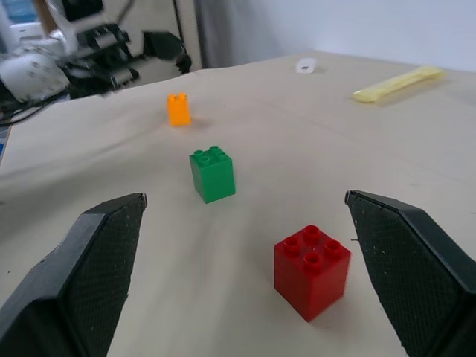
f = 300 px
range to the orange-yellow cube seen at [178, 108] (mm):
435
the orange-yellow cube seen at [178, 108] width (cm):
3.2
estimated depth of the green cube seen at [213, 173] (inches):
10.3
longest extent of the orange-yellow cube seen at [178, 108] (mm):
49
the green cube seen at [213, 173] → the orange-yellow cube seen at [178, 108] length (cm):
20.9
